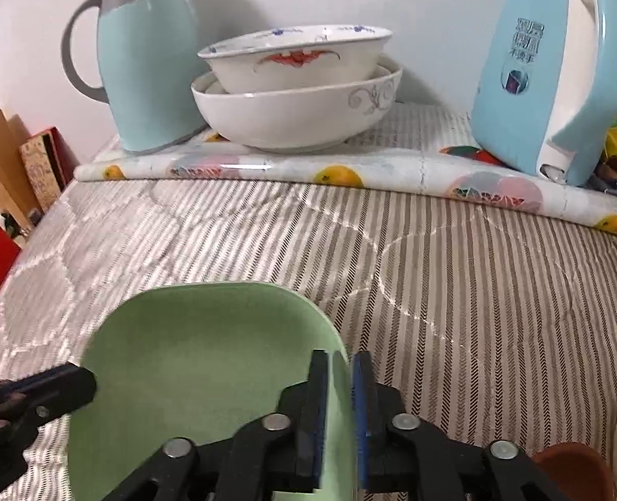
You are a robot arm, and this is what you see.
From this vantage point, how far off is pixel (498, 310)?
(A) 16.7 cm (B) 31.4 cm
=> A
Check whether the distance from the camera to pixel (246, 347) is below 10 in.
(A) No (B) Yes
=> B
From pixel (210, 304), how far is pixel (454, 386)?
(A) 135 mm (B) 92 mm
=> A
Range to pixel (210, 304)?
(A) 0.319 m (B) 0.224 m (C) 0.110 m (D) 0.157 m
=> D
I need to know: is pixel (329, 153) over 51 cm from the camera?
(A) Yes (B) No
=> B
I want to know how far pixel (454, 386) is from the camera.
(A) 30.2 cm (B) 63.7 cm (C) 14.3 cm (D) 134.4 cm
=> C
